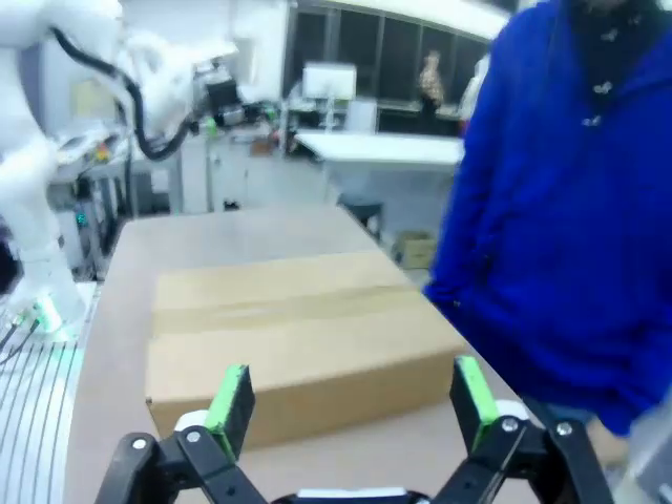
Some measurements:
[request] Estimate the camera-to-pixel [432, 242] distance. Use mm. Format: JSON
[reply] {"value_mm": 2627}
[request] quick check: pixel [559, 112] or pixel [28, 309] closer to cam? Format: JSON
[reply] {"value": "pixel [559, 112]"}
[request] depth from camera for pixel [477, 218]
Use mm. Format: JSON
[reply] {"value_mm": 577}
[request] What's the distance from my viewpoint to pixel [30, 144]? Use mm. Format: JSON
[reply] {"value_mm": 527}
